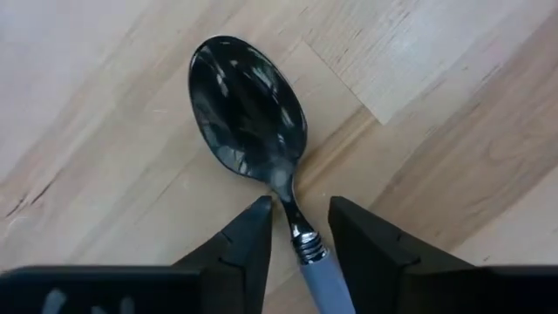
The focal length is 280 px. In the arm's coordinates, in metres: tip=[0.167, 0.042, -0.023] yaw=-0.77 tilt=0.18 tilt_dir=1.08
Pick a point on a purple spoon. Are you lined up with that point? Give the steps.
Purple spoon: at (253, 122)
Where the gripper would land: (307, 208)
Gap right in the picture ≈ -0.018 m
Gap up in the picture ≈ 0.034 m
Picture right, in the arm's axes = (cos(yaw), sin(yaw)) = (cos(-0.77), sin(-0.77)) = (0.718, -0.696)
Picture up, in the arm's axes = (-sin(yaw), cos(yaw)) = (0.696, 0.718)
Move = gap right × picture right + gap up × picture up = -0.018 × (0.718, -0.696) + 0.034 × (0.696, 0.718) = (0.011, 0.037) m
Goal = tip + move = (0.167, 0.042) + (0.011, 0.037) = (0.178, 0.079) m
Length of the move = √(0.011² + 0.037²) = 0.039 m
Lined up (within 0.02 m)? 0.039 ≥ 0.02, so no
